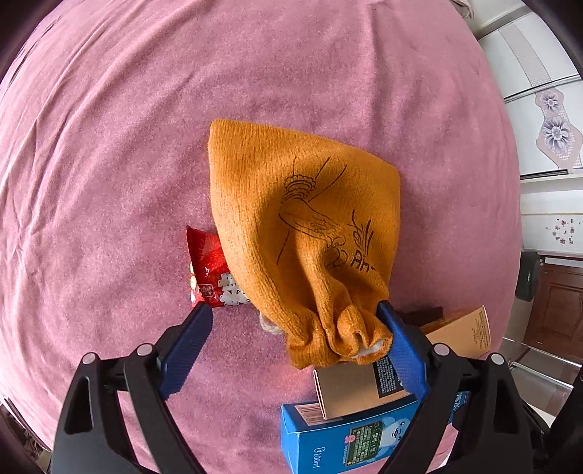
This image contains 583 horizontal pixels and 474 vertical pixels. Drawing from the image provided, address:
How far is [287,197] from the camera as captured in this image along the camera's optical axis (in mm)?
93

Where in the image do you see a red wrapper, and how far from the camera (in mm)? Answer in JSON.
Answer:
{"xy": [210, 270], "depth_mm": 111}

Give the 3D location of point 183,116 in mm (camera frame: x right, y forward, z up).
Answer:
(-72, 117, 84)

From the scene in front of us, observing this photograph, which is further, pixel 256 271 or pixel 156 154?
pixel 156 154

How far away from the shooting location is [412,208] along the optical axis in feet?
0.50

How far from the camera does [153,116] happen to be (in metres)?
0.11

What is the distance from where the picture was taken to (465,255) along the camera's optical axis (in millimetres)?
171

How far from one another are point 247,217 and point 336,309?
0.05 meters

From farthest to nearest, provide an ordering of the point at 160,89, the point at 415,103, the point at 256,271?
1. the point at 415,103
2. the point at 160,89
3. the point at 256,271

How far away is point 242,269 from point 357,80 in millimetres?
165

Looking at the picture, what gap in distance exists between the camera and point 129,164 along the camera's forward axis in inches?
4.42

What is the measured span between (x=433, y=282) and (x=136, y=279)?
8.83 inches

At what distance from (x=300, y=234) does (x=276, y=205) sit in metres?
0.01

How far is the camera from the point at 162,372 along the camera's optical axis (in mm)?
60

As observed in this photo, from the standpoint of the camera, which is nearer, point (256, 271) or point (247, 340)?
point (256, 271)

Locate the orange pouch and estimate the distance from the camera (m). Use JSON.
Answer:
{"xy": [292, 219], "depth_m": 0.094}

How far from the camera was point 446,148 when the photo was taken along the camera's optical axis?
0.16 meters

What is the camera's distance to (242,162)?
93mm

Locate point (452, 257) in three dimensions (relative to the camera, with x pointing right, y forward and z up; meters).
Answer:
(0.145, 0.166, -0.012)
